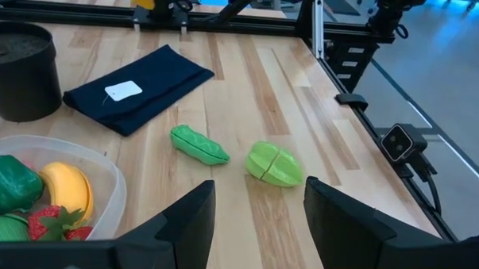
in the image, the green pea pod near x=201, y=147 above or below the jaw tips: above
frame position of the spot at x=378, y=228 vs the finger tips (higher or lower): lower
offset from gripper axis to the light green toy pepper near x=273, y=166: right: 3.8 cm, down: 7.8 cm
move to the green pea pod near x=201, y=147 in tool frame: left: 5.4 cm, down: 6.3 cm, forward: 22.0 cm
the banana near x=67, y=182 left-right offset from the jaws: left: 18.3 cm
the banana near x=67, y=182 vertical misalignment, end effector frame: down: 7.1 cm
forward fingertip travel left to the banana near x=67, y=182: 13.7 cm
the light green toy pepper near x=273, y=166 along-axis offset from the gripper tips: 19.6 cm
